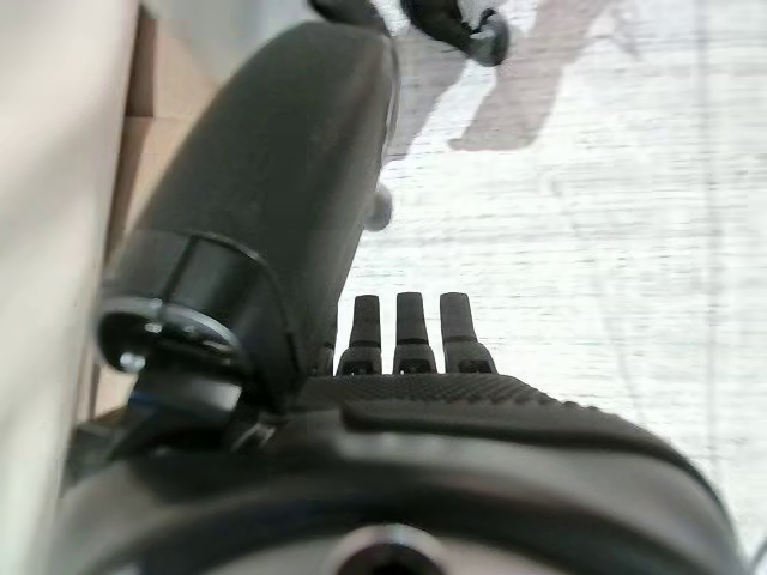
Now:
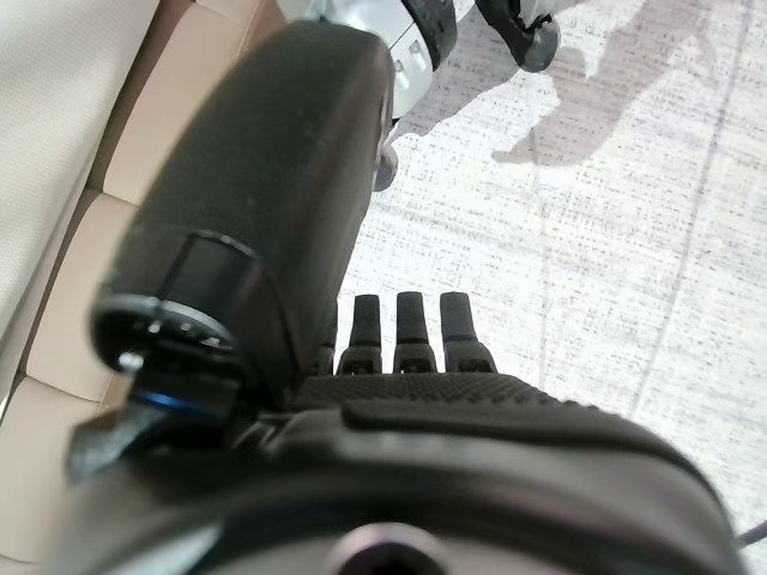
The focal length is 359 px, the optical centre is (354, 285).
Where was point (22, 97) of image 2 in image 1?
[32, 261]
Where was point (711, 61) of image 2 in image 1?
out of view
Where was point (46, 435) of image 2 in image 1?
out of view
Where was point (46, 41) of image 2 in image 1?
[41, 201]
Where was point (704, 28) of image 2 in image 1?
out of view
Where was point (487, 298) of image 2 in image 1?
[544, 297]
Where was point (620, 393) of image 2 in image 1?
[730, 350]
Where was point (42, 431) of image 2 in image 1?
out of view
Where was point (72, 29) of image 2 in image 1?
[63, 181]
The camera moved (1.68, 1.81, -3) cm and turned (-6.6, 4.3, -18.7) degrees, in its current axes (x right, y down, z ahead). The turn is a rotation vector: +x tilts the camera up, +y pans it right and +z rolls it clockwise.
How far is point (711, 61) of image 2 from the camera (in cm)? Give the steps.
Match in image 1: out of view, so can't triangulate
Depth by eye ~ 60.5 cm
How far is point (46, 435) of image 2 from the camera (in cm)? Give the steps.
Match in image 1: out of view, so can't triangulate
Depth by eye ~ 45.3 cm
